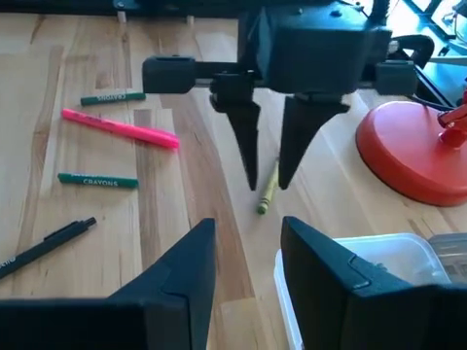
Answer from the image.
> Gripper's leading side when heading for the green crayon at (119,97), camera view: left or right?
left
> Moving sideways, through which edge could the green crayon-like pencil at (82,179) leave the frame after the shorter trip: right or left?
left
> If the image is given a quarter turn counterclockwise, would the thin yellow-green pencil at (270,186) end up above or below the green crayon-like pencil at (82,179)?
above
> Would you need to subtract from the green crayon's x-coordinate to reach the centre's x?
no
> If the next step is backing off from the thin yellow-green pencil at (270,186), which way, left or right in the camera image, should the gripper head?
left
